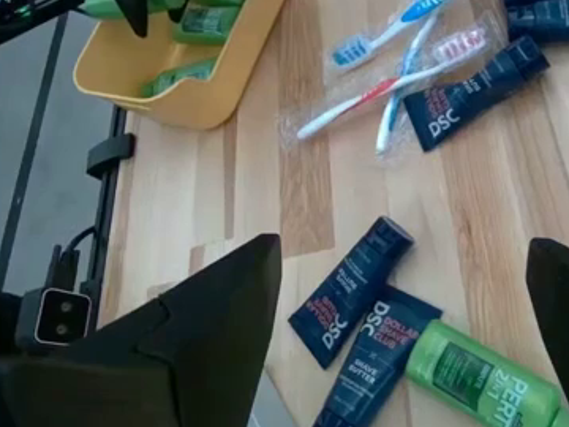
In a mirror-image copy of this picture, where would the green bottle located at (473, 378) be relative to the navy shave-butter tube located at (326, 318): right or left?
A. left
B. right
A

For the green bottle located at (473, 378) to come early in a sideways sweep across the picture, which side should the sweep start on, left or right?
A. left
B. right
B

